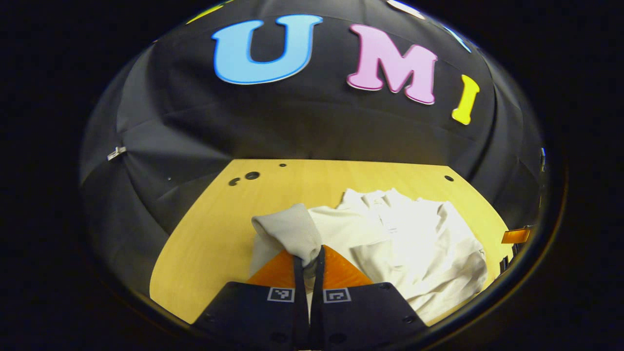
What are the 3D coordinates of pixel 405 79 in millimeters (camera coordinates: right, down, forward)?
(308, -372, 337)

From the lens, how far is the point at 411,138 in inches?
20.13

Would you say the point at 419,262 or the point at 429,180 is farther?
the point at 429,180

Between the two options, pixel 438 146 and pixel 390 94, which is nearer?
pixel 390 94

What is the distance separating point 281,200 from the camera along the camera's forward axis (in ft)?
1.328

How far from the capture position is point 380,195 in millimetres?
408

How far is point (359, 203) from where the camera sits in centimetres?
37.6

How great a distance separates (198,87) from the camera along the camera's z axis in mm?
325

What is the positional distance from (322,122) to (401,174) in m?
0.371

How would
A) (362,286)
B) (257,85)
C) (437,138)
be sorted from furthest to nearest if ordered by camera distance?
(437,138), (257,85), (362,286)

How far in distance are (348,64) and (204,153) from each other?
2.117 ft

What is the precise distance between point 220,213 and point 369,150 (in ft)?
1.847

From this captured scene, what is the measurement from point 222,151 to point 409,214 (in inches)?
27.44

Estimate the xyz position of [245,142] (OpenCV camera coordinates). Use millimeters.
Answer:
(-247, -159, 538)

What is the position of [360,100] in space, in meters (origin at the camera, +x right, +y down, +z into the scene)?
(0.157, -0.282, 0.415)

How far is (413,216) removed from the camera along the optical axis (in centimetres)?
33.0

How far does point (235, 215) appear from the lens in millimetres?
344

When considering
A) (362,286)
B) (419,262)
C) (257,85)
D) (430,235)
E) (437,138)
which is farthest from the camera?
(437,138)

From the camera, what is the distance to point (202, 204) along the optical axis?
1.203ft

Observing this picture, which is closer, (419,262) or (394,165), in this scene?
(419,262)

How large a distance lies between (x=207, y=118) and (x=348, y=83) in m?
0.487

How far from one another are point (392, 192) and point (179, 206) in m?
0.827

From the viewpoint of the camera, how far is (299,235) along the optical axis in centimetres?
13.2
